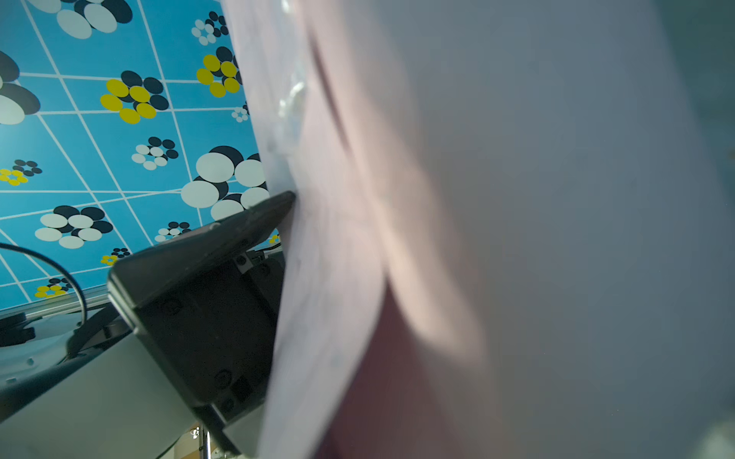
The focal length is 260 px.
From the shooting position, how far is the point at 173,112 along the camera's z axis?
1.714 feet

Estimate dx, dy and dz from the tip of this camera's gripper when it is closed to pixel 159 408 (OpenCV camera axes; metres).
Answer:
(-0.104, 0.029, 0.022)

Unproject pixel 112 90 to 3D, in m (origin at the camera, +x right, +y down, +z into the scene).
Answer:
(-0.503, -0.225, 0.464)

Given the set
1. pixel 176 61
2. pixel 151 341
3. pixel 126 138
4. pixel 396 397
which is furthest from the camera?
pixel 126 138

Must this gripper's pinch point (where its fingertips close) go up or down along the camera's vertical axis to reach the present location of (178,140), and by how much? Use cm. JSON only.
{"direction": "up", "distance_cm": 21.8}

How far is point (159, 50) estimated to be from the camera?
46.2 centimetres

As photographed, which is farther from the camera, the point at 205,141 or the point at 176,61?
the point at 205,141

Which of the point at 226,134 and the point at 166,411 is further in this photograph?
the point at 226,134

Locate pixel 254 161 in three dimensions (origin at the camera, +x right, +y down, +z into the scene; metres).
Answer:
(-0.348, -0.149, 0.659)

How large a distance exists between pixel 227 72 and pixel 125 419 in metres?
0.602

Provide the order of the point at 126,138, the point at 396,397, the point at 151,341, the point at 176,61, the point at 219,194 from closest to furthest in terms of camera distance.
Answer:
the point at 396,397, the point at 151,341, the point at 176,61, the point at 126,138, the point at 219,194

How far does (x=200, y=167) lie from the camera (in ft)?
1.990

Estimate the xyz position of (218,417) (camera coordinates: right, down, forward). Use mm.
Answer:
(-85, 91, 127)

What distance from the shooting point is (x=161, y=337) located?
4.47 inches

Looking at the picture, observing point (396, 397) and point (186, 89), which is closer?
point (396, 397)

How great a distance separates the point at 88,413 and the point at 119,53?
598 millimetres

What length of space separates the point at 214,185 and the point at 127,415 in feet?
2.153

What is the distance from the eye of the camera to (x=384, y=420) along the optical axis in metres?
0.064

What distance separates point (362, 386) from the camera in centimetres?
6.1

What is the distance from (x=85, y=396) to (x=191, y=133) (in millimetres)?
608

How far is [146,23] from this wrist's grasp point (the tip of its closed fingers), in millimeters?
651

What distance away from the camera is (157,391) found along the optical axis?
11.8 cm

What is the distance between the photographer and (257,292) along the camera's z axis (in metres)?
0.151

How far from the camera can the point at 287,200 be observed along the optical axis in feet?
0.326

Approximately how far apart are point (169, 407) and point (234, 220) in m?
0.095

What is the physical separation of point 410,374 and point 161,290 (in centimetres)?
11.3

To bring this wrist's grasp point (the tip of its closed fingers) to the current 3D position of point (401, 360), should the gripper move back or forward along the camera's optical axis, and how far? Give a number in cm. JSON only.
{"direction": "back", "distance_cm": 3.3}
